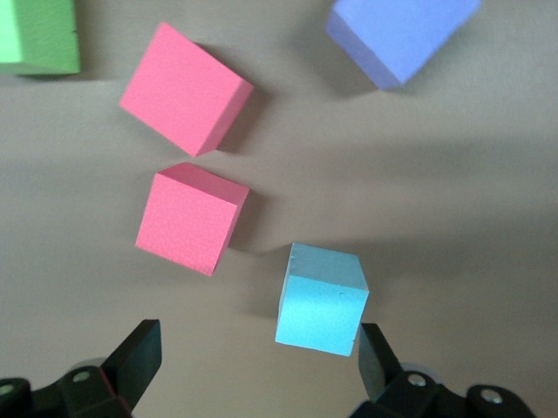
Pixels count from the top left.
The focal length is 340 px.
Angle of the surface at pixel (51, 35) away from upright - 0 deg
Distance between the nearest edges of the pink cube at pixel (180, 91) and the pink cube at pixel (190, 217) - 0.019 m
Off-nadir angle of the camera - 16 deg
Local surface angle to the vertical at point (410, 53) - 89 deg
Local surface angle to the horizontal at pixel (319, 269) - 89 deg
